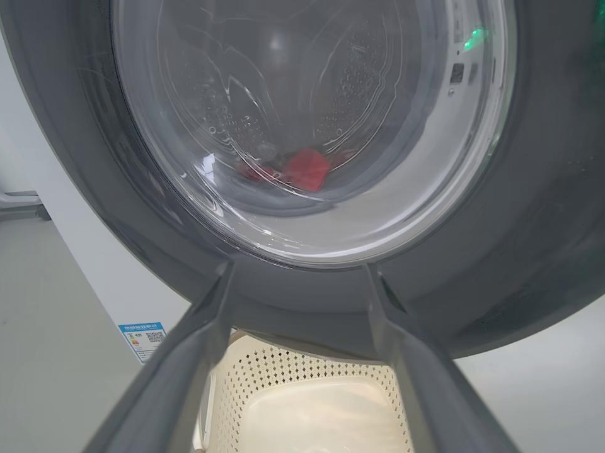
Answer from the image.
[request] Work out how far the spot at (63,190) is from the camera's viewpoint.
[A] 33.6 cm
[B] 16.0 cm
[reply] [A] 33.6 cm
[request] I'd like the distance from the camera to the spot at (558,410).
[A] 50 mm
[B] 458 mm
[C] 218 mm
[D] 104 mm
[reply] [B] 458 mm
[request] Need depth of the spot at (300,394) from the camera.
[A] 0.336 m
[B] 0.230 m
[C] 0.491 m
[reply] [C] 0.491 m
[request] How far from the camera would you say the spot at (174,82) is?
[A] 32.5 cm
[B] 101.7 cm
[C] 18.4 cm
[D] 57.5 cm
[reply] [A] 32.5 cm
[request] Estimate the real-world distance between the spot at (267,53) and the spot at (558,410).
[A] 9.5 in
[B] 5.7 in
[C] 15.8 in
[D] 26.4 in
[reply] [D] 26.4 in
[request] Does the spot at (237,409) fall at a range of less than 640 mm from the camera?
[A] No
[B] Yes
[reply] [B] Yes
